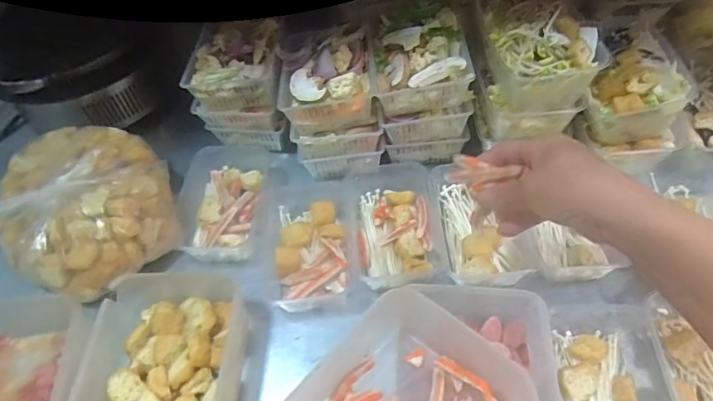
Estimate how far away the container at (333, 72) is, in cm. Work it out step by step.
Endpoints: (328, 28), (328, 132)
Physical span ≈ 13.5 cm
Span in the image = 132 - 28 = 104 px
Focal length ≈ 500 px
Distance = focal length × physical span / span in the image = 500 × 13.5 / 104 = 64.9 cm
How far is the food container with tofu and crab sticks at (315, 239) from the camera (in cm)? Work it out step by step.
Endpoints: (307, 184), (313, 309)
Physical span ≈ 16.0 cm
Span in the image = √((313 - 307)² + (309 - 184)²) = 125 px
Distance = focal length × physical span / span in the image = 500 × 16.0 / 125 = 64.0 cm
